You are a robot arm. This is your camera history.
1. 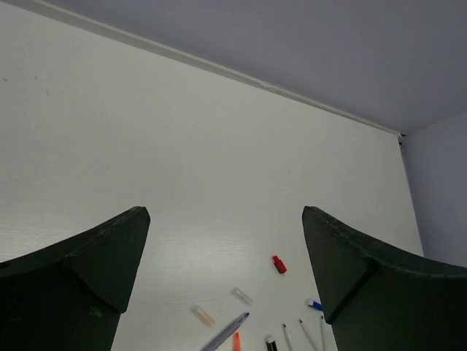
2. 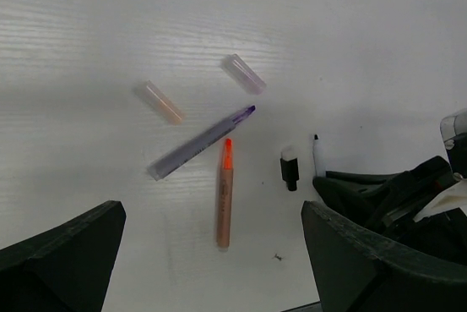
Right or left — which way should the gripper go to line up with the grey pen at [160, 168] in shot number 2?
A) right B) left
B) left
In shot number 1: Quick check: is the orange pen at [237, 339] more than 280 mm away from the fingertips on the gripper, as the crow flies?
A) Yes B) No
A) Yes
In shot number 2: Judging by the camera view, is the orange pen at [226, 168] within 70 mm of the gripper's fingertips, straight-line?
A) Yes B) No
B) No
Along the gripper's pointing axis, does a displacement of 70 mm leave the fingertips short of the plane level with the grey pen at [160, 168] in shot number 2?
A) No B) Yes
B) Yes
